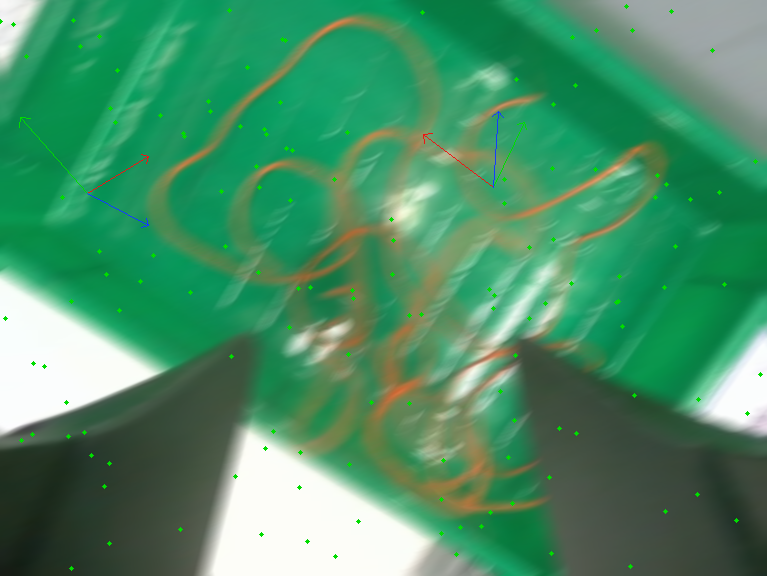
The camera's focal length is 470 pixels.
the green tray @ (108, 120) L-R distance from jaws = Left 16.7 cm.
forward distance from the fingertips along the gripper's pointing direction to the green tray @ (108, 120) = 17.6 cm.
